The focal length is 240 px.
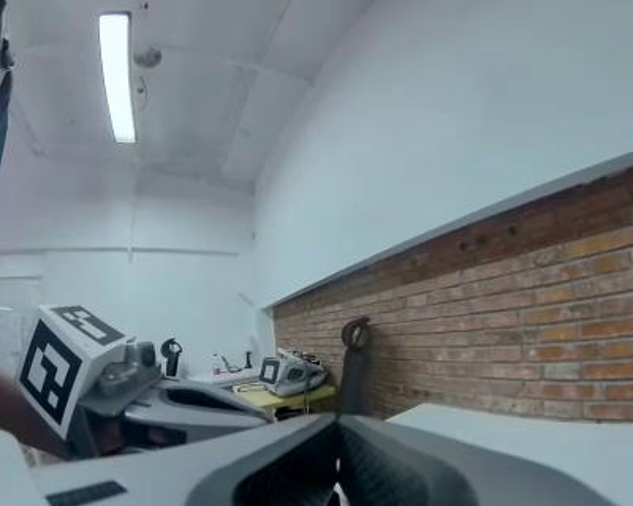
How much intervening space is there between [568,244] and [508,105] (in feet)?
1.480

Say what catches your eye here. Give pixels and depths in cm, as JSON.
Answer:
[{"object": "table", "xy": [545, 445], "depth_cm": 30.5}]

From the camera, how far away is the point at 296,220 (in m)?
1.824

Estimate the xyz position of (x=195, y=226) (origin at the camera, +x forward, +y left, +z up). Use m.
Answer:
(2.596, 1.330, 0.316)

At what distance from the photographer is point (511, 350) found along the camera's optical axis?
565 millimetres

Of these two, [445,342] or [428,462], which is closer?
[428,462]

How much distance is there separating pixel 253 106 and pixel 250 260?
1578mm

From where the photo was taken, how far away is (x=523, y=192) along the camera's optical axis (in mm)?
517

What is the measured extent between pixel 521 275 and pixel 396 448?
80.0 cm

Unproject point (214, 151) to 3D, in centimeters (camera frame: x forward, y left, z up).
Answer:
(265.8, 115.5, 117.5)

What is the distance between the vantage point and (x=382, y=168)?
1052mm

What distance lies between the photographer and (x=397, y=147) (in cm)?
97.5

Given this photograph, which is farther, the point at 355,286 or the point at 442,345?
the point at 355,286

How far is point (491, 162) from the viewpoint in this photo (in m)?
0.606

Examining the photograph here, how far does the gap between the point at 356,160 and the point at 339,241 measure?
1.411 feet

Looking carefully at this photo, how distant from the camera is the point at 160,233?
2392 mm

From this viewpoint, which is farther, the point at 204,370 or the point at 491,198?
the point at 204,370

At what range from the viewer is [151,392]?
6.01 inches
